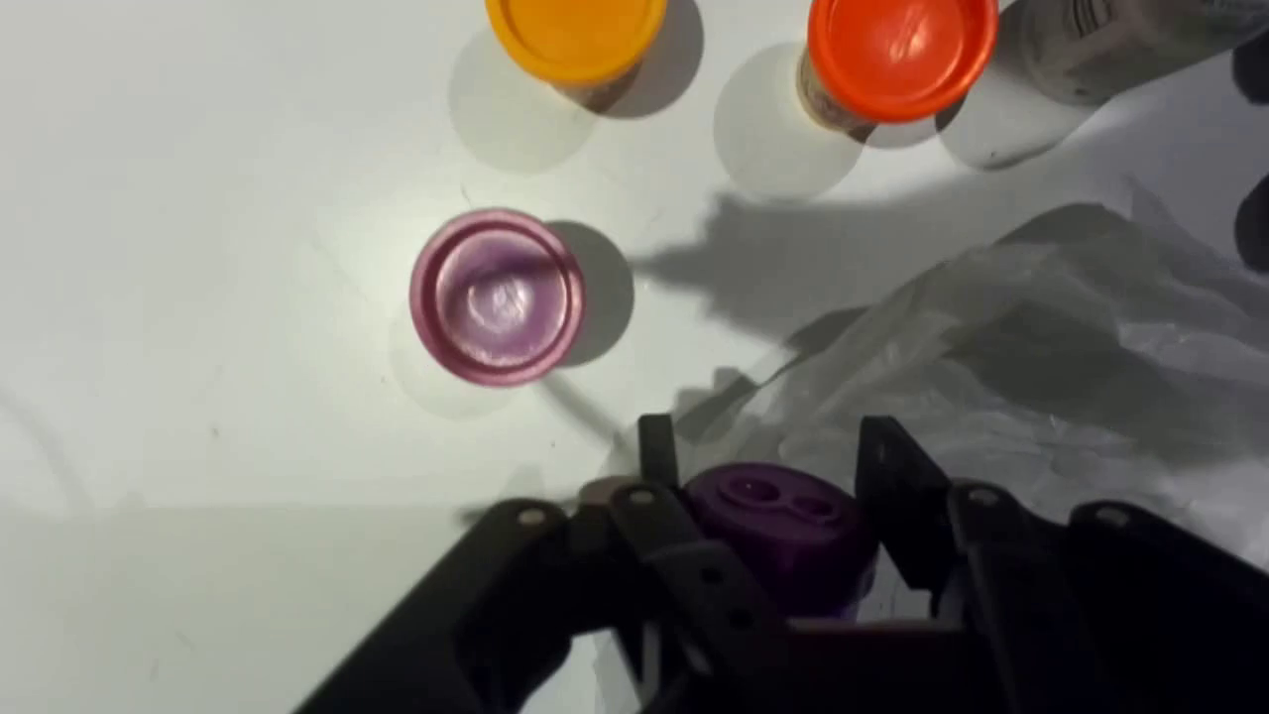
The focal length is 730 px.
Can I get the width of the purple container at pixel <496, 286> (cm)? around 5.0 cm
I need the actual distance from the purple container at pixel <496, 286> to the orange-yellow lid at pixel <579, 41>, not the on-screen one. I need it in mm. around 73 mm
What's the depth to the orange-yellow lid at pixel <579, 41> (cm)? around 20.5 cm
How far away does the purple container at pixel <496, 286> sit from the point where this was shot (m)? around 0.213 m
